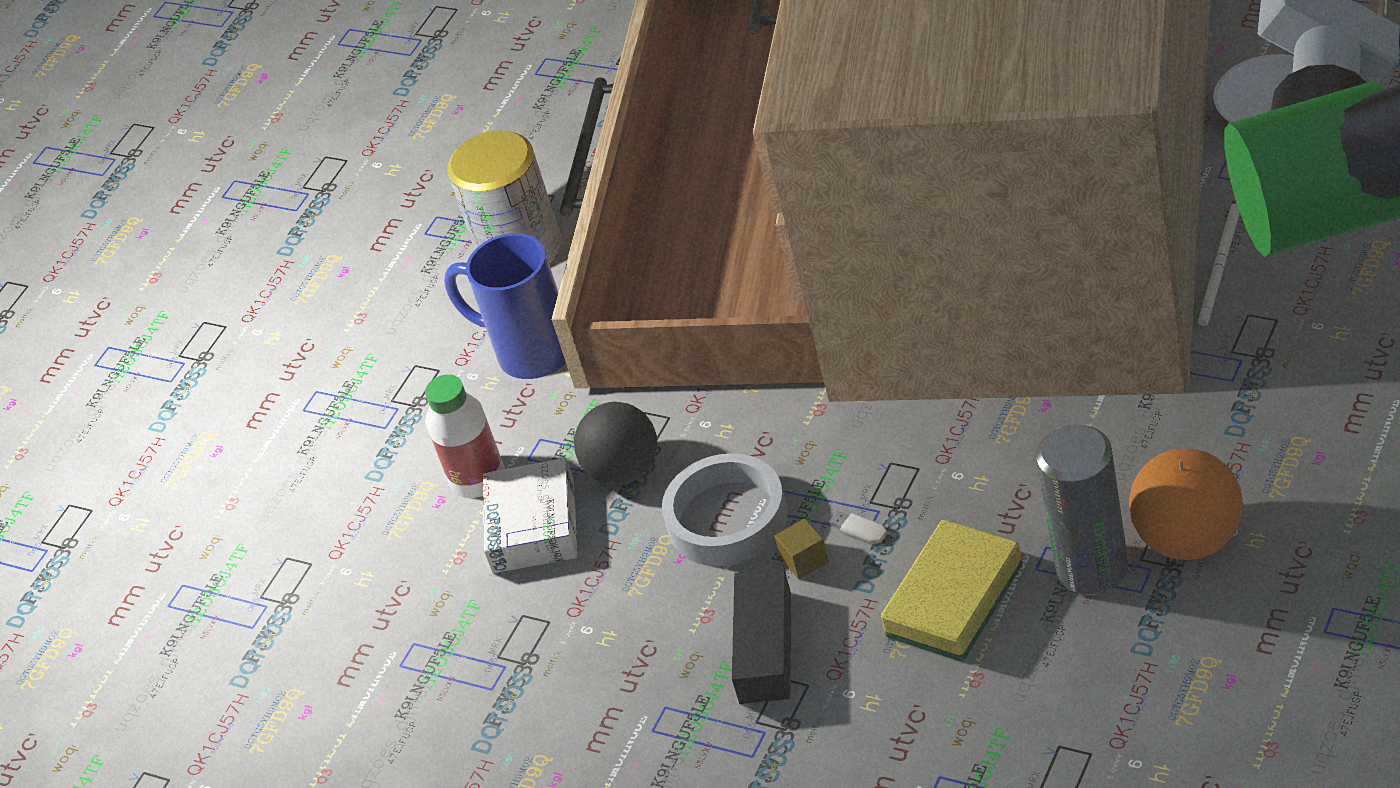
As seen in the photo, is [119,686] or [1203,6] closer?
[119,686]

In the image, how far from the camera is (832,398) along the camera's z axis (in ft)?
7.463

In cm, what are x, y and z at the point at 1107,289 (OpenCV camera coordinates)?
(30.4, -7.8, 213.9)

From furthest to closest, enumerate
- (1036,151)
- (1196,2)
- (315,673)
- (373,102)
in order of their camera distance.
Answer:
(373,102), (1196,2), (315,673), (1036,151)

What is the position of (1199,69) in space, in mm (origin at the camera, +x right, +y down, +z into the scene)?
(415, -270, 2383)

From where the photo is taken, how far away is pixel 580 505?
2255mm

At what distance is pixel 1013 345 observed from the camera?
219.9 centimetres

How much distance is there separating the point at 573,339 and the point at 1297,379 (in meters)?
0.567

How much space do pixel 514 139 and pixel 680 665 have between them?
522 mm

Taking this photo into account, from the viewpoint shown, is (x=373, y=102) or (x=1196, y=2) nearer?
(x=1196, y=2)

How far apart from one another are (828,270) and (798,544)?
0.685 feet

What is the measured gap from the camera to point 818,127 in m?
2.067

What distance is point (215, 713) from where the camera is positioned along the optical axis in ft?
7.157

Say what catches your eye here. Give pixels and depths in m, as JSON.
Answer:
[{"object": "block", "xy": [761, 636], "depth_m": 2.088}, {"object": "box", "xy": [529, 515], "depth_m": 2.220}]

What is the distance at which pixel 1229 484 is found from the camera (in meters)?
2.057

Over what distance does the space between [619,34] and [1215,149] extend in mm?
585

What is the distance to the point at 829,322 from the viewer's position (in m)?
2.211

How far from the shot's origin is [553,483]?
223.8cm
